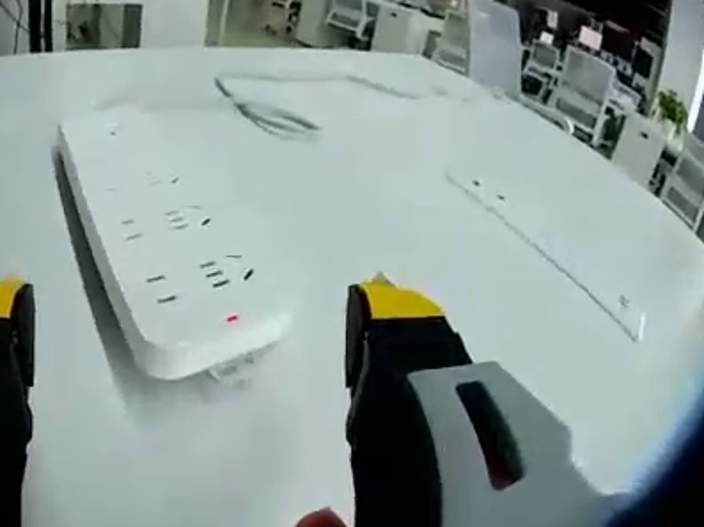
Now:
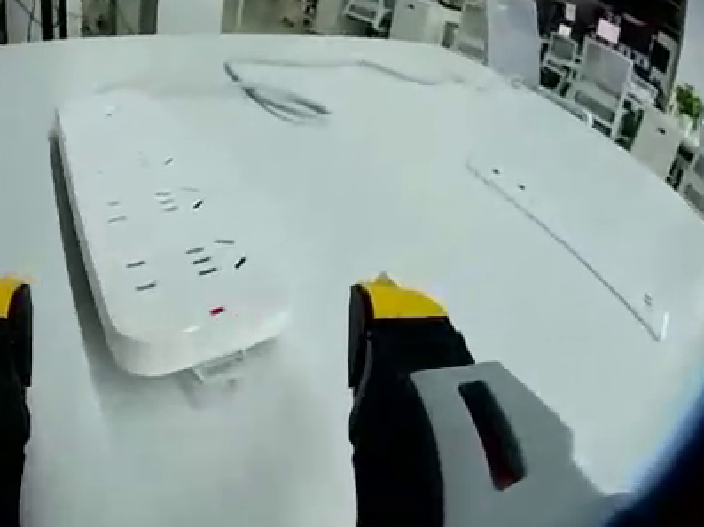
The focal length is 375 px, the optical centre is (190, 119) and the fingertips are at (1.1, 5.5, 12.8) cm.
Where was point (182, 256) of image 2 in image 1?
[196, 270]
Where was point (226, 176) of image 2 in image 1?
[222, 191]
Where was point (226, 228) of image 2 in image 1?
[234, 243]
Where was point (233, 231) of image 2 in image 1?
[240, 246]
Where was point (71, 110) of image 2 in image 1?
[74, 127]
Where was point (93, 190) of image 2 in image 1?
[105, 207]
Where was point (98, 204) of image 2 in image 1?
[113, 222]
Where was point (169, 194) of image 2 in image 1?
[178, 212]
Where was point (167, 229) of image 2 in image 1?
[180, 245]
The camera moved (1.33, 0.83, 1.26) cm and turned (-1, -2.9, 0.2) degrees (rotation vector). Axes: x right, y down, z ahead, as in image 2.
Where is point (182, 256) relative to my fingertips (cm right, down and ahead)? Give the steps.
Same point in image 1: (196, 270)
Lens distortion: small
With the camera's turn undone = (196, 270) rotated by (1, 2.9, -0.2) degrees = (215, 263)
Shift in x = 215 − 182 = 33 px
Pixels from centre = 215 − 190 = 25 px
Depth = (focal length × move right − pixels from centre × move ahead) / shift = (375 × 1.33 − 25 × 1.26) / 33 = (498.75 − 31.5) / 33 = 467.25 / 33 = 14.2 cm
Right of the camera ≈ -0.3 cm
Down from the camera ≈ 5.4 cm
From the fingertips = (right, down, depth) − fingertips = (-0.3, 5.4, 14.2) − (1.1, 5.5, 12.8) = (-1.4, -0.1, 1.4) cm
Between the fingers? maybe
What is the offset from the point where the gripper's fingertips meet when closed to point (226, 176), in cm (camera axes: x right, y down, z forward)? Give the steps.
Same point in image 1: (222, 191)
Lens distortion: too large to triangulate
Estimated depth ≈ 19.7 cm
Right of the camera = (x − centre x) × depth / focal length = (226 − 190) × 19.7 / 375 = 1.9 cm
Down from the camera = (y − centre y) × depth / focal length = (176 − 119) × 19.7 / 375 = 3.0 cm
From the fingertips = (right, down, depth) − fingertips = (1.9, 3.0, 19.7) − (1.1, 5.5, 12.8) = (0.8, -2.5, 6.9) cm
Between the fingers? no
